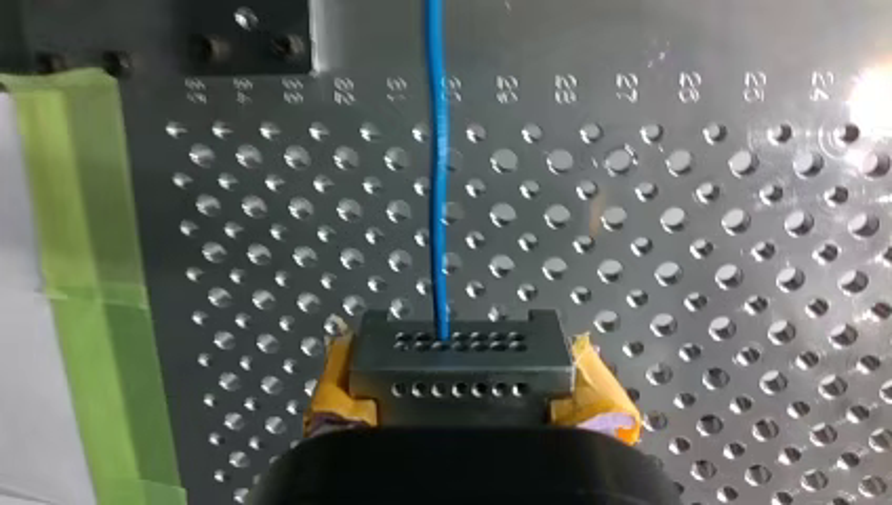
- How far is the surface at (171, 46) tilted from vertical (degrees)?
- Approximately 89 deg.
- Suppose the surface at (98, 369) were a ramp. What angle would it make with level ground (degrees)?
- Approximately 0 deg.
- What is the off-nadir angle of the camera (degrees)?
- Approximately 20 deg.
